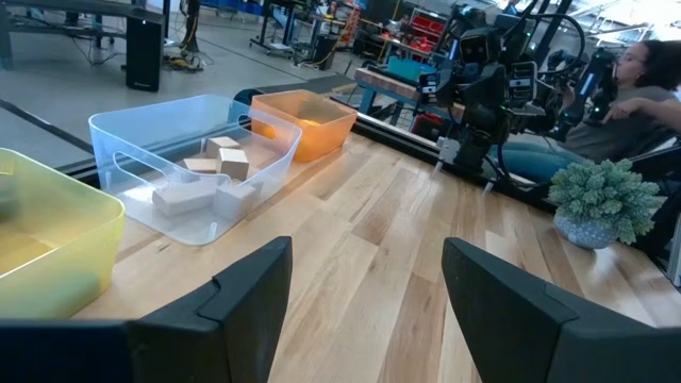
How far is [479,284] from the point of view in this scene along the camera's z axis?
0.086 meters

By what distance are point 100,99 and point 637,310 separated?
3.092 meters

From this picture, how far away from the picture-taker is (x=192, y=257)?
0.978 ft

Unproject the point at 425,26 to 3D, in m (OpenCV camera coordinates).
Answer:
(1.181, -2.417, 4.914)

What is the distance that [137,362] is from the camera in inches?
1.37

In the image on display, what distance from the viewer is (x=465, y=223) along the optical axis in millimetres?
521

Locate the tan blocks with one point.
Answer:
(208, 168)

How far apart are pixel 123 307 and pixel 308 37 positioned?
580.8 centimetres

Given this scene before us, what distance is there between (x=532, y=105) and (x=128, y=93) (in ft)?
10.090

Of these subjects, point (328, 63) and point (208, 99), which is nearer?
point (208, 99)

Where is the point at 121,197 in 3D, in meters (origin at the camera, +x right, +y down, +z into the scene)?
(-0.201, 0.002, 0.311)

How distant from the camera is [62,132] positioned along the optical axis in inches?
77.52

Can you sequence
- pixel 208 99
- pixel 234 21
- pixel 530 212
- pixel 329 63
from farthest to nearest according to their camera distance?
1. pixel 234 21
2. pixel 329 63
3. pixel 530 212
4. pixel 208 99

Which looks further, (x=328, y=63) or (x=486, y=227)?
(x=328, y=63)

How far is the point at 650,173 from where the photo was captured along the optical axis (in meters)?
0.607

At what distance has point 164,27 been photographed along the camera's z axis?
2.859 meters

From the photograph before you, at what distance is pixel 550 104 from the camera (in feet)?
1.649

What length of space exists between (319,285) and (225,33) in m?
6.440
